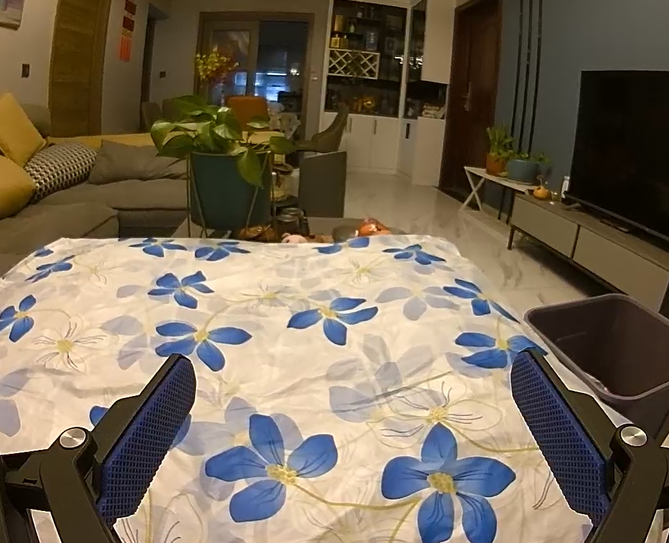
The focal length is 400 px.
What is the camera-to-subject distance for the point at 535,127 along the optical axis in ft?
8.38

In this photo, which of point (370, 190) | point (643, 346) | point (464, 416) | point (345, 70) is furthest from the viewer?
point (345, 70)

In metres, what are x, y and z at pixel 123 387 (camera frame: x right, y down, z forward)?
(-0.183, 0.103, 0.294)

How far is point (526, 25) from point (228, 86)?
3.58 meters

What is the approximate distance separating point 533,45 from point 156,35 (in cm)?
437.5

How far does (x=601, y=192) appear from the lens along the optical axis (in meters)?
1.76

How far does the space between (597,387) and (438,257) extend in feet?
1.08

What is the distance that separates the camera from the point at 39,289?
0.40 metres

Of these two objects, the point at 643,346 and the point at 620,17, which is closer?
the point at 643,346

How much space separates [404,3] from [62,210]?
4.65 meters

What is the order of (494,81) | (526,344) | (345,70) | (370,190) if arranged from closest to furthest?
(526,344), (494,81), (370,190), (345,70)

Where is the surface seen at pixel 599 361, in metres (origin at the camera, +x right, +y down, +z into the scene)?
(0.429, 0.153, 0.521)

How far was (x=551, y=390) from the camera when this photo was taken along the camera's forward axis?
8.3 centimetres

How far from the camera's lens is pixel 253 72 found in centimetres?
443.5

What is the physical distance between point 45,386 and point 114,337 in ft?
0.32

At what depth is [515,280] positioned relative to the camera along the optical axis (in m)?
1.93

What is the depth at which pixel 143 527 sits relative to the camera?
0.608 feet

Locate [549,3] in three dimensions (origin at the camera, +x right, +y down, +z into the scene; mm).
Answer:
(1589, -1988, 2077)

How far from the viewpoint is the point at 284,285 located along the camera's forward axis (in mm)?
508

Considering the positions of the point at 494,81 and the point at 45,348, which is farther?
the point at 494,81

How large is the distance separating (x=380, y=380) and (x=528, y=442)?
13.8 centimetres

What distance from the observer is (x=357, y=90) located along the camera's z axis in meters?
4.56

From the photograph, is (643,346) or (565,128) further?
(565,128)
